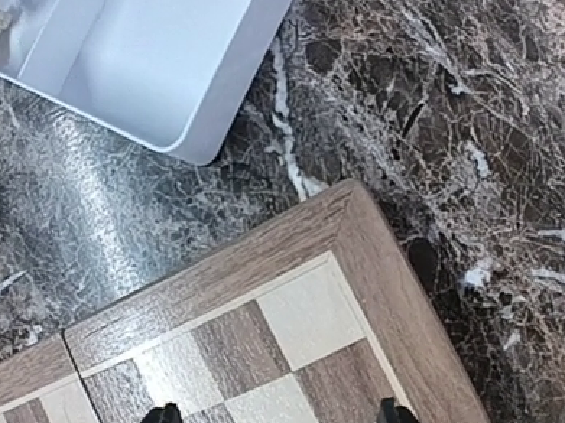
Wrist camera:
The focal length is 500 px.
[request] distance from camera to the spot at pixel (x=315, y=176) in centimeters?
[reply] 20.6 cm, roughly.
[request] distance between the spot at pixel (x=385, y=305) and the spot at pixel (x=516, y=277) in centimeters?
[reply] roughly 5.9 cm
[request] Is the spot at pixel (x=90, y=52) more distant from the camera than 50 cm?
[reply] no
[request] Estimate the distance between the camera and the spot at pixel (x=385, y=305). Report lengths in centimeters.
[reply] Maybe 17.1 cm.
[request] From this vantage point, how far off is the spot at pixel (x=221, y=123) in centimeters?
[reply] I'd say 19.8 cm.
